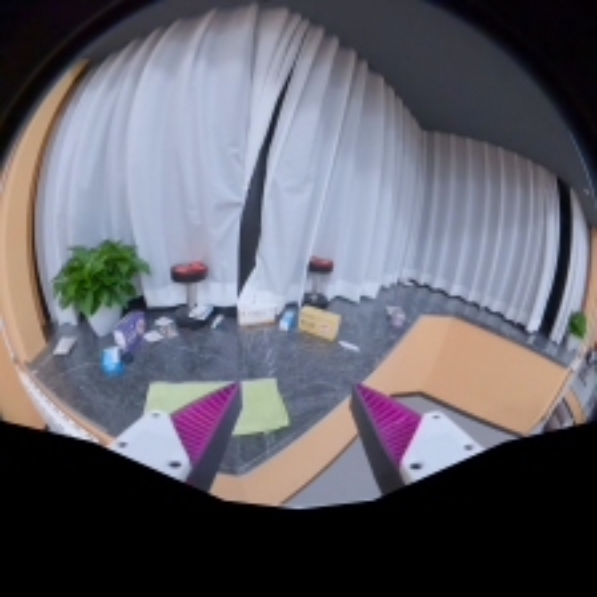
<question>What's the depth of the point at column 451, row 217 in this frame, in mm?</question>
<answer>1681 millimeters</answer>
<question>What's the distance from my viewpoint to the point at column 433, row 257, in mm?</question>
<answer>1904 millimeters</answer>
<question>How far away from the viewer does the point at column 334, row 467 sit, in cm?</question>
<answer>114.8 centimeters</answer>
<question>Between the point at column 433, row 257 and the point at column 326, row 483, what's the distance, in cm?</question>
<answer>203.3 centimeters</answer>
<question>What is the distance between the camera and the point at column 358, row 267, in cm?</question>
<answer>133.5 centimeters</answer>
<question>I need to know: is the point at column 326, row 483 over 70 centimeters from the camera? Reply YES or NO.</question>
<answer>YES</answer>
